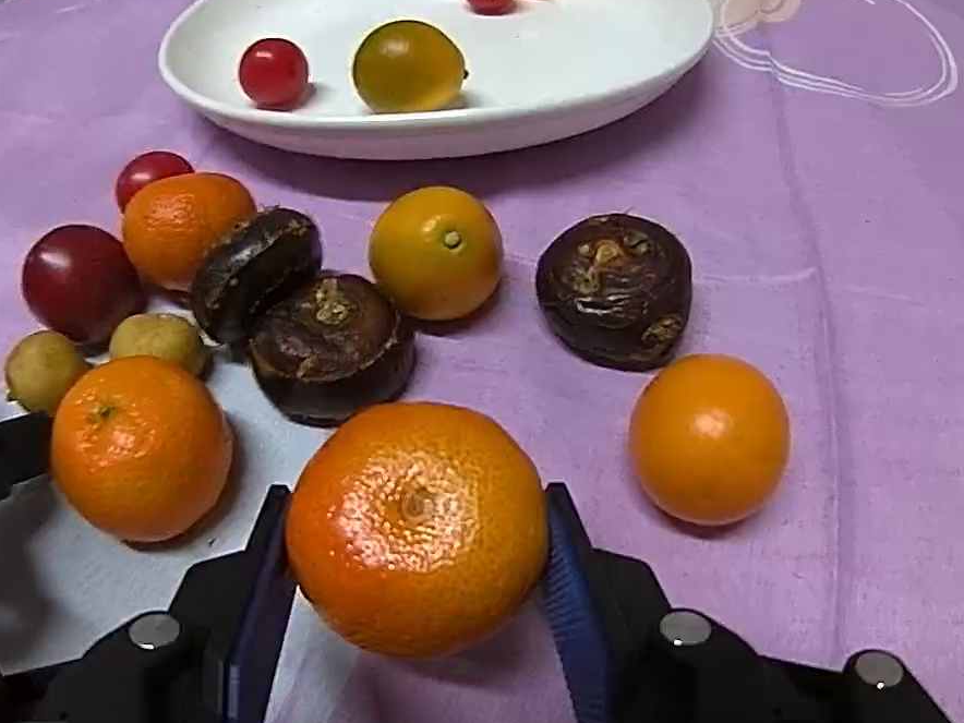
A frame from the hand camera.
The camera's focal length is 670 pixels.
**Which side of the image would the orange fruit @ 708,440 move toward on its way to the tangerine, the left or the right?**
Left.

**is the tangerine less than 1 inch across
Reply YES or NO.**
NO.

